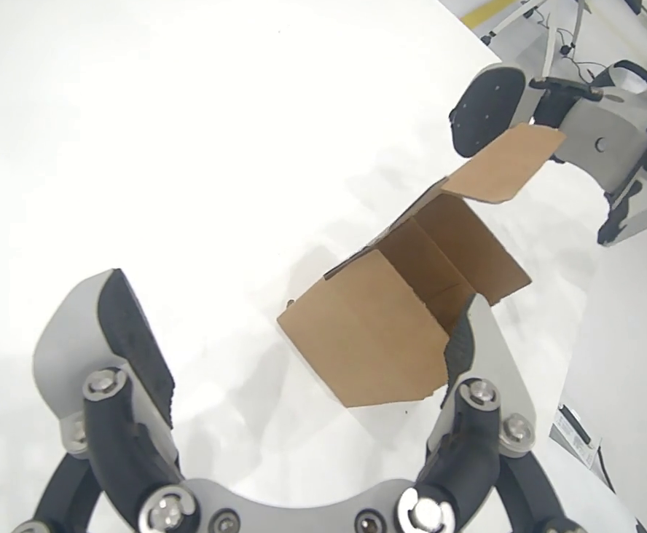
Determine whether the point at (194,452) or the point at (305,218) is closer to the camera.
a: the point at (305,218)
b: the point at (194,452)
b
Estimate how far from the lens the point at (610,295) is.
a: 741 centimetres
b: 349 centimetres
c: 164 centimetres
c
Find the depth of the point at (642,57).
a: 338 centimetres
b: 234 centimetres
a
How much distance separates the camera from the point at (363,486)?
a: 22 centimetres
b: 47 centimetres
a
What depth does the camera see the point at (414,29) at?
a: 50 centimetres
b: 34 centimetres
a
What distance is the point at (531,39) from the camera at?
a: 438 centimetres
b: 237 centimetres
b
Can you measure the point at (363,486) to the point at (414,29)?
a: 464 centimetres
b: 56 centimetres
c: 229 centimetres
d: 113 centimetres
b
